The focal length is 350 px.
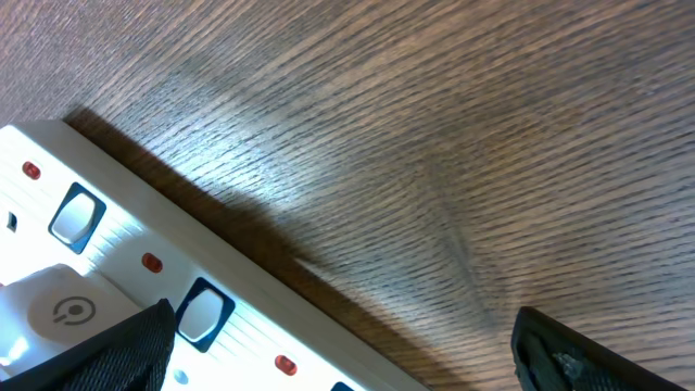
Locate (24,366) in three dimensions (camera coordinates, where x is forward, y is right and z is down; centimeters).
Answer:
(8.3, -7.6, 4.1)

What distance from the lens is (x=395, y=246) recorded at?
106 millimetres

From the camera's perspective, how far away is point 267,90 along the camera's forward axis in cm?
10.5

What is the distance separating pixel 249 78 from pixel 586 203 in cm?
9.8

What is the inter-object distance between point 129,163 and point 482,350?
0.138 m

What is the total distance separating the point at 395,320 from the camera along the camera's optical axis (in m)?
0.114

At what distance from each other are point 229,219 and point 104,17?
3.08 inches

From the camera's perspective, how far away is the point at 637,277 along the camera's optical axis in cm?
8.8

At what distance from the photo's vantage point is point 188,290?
11.1cm

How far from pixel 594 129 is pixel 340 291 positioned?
84mm

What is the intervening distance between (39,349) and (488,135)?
12.2cm

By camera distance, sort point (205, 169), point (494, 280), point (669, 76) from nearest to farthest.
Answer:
point (669, 76) → point (494, 280) → point (205, 169)

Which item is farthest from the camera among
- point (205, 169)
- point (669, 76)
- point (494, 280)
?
point (205, 169)

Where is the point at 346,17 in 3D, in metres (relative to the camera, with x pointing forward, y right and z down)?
(0.092, 0.001, -0.046)

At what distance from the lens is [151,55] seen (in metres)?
0.114

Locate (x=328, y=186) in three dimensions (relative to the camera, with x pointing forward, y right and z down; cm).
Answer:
(10.8, -0.5, -0.3)

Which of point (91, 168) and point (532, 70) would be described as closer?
point (532, 70)

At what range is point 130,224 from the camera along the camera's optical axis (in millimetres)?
114

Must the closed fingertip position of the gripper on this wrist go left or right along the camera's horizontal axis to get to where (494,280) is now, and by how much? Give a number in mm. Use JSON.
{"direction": "right", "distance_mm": 43}

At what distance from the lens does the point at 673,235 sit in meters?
0.083

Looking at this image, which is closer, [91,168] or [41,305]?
[41,305]

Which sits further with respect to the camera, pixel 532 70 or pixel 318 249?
pixel 318 249

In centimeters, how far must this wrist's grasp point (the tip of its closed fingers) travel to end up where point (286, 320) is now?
2.4

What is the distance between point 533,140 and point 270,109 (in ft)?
0.239

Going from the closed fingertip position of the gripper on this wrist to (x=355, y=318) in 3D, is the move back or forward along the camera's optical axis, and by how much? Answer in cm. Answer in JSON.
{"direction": "forward", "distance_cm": 2.4}

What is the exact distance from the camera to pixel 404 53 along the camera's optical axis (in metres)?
0.090

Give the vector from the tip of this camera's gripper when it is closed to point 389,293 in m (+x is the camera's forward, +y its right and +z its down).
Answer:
(0.017, 0.015, -0.003)
